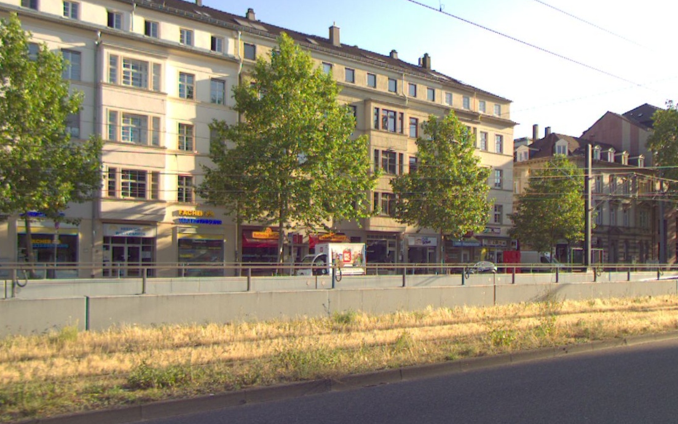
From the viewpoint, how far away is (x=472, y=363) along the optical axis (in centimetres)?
751

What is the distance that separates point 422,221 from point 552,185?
15551 millimetres

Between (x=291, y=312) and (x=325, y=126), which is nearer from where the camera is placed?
(x=291, y=312)

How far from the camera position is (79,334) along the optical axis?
8536mm

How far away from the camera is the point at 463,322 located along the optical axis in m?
11.1

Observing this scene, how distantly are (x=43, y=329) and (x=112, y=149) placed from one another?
30.9 m

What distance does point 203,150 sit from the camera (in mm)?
42168

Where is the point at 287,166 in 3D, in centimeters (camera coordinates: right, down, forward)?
(-324, -269, 3762)

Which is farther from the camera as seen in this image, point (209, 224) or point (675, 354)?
point (209, 224)

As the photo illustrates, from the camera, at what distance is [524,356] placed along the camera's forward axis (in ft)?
26.3

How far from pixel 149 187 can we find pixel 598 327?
34581 mm

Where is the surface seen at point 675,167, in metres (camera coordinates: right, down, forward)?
(40.65, -5.10, 74.11)

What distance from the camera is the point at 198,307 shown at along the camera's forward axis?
10.5m

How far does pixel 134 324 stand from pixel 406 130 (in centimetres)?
4677

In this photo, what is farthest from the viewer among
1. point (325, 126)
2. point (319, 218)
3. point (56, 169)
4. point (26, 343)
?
point (319, 218)

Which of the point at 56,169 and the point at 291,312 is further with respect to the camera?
the point at 56,169

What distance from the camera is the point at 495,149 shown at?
6116 centimetres

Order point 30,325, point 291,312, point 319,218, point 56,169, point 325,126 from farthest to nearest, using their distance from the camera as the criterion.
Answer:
1. point 319,218
2. point 325,126
3. point 56,169
4. point 291,312
5. point 30,325

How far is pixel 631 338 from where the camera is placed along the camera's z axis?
9745 mm

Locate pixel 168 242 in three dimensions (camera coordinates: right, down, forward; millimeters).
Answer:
(-11467, 1974, 40348)

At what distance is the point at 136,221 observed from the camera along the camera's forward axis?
39122 millimetres

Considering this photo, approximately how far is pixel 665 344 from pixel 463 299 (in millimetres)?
5888

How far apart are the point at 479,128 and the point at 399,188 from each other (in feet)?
61.3
